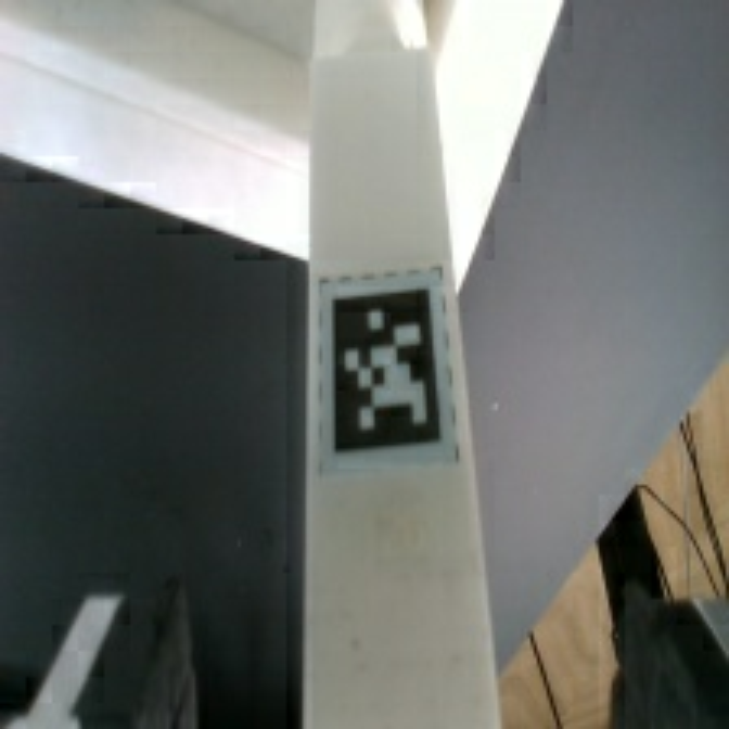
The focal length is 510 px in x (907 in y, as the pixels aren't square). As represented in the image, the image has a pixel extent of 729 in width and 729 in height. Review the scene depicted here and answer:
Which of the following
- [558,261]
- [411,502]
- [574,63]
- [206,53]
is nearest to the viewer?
[411,502]

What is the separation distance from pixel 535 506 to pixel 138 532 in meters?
0.238

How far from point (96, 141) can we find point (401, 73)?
9.7 cm

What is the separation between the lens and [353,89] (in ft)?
0.413

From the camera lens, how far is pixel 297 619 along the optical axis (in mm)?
364

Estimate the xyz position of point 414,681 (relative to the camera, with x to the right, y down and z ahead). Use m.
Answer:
(0.007, 0.030, 0.084)

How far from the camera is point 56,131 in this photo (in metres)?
0.156

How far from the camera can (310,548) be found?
92 mm

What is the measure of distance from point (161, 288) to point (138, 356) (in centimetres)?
3.0

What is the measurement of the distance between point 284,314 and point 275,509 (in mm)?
94

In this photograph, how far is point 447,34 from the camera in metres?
0.148

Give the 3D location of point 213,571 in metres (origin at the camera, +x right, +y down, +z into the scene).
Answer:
(-0.100, 0.077, 0.330)

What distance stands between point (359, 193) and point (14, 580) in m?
0.324

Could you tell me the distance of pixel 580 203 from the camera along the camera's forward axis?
8.32 inches

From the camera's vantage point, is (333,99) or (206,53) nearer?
(333,99)

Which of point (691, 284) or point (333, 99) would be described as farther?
point (691, 284)

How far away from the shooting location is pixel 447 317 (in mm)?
105

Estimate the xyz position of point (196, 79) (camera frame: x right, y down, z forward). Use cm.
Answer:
(-5.3, -4.8, 15.7)

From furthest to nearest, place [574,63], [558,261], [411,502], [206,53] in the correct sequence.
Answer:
1. [558,261]
2. [574,63]
3. [206,53]
4. [411,502]

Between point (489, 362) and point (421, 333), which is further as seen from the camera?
point (489, 362)

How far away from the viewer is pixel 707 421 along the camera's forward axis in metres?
1.430

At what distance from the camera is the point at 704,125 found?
0.197 metres
